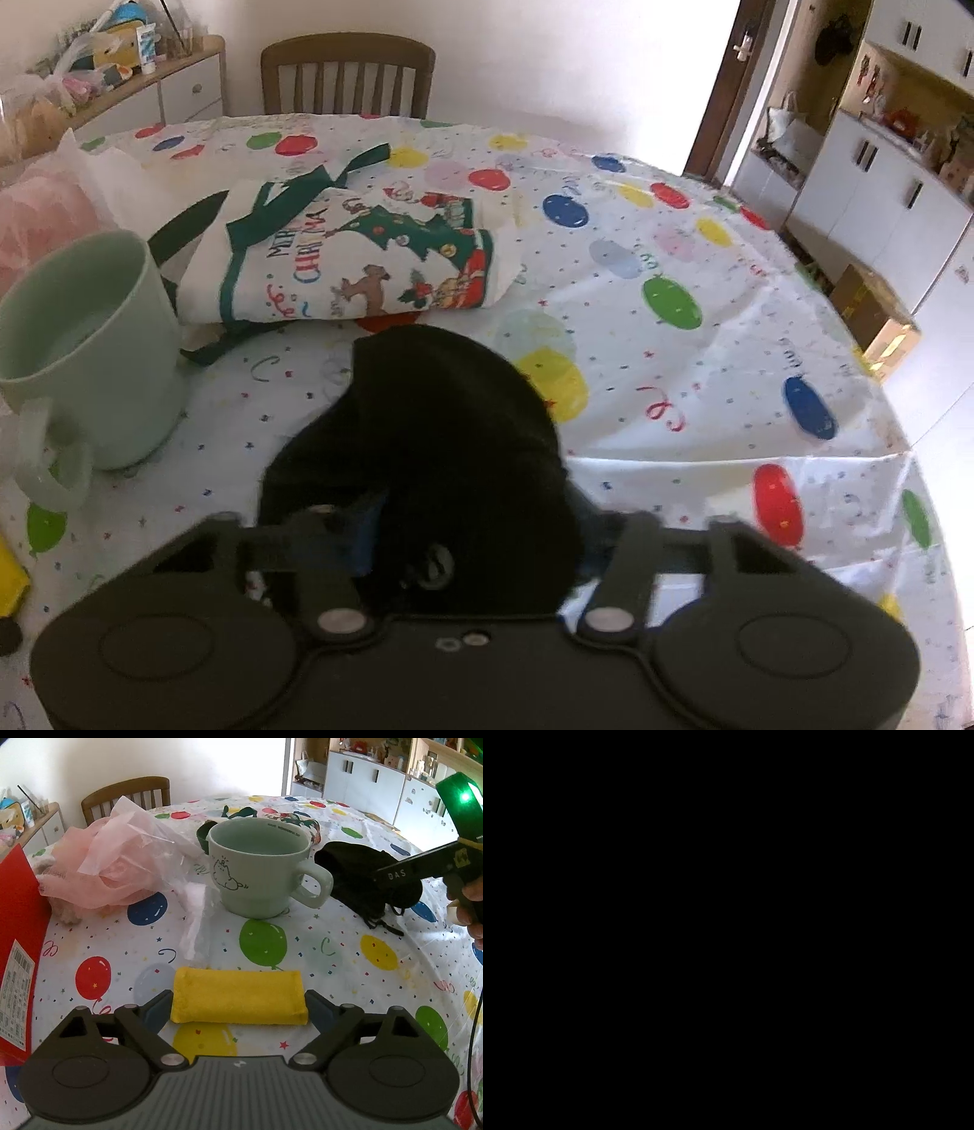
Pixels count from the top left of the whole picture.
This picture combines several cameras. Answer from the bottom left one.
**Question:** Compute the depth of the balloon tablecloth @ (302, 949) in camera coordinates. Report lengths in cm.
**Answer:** 18.2 cm

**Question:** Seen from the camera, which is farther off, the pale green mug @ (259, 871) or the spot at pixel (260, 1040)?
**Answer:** the pale green mug @ (259, 871)

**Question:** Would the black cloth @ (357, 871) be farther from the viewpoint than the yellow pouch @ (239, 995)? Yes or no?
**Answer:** yes

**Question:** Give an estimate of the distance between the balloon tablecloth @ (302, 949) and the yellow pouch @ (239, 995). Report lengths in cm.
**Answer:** 7.2 cm

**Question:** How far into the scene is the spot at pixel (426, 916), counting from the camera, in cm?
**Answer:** 22.4 cm

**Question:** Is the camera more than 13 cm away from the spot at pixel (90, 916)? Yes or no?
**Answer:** yes

